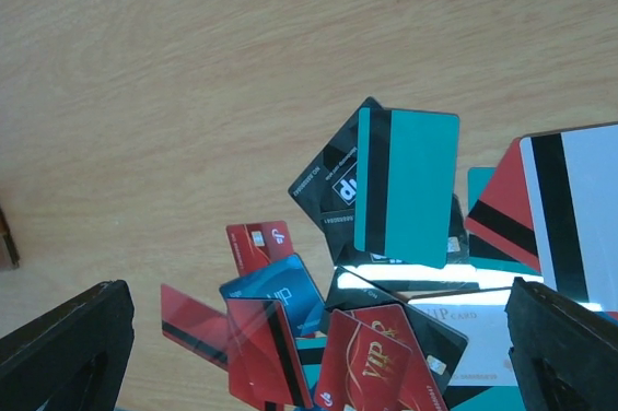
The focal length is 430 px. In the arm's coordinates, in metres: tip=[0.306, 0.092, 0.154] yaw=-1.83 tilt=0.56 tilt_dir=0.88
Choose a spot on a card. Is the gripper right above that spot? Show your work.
Card: pixel (408, 148)
Going straight down, the gripper lands at: (461, 163)
Error right in the image ≈ -0.027 m
Error up in the image ≈ 0.005 m
Image right, in the arm's axes = (cos(yaw), sin(yaw)) = (cos(-1.83), sin(-1.83)) = (-0.256, -0.967)
Image up, in the arm's axes = (-sin(yaw), cos(yaw)) = (0.967, -0.256)
Move = error right * image right + error up * image up = -0.027 * (-0.256, -0.967) + 0.005 * (0.967, -0.256) = (0.012, 0.025) m
Goal = tip + move = (0.306, 0.092) + (0.012, 0.025) = (0.318, 0.117) m
Length of the move = sqrt(0.012^2 + 0.025^2) = 0.028 m
Lined up (within 0.02 m)? 0.028 >= 0.02, so no
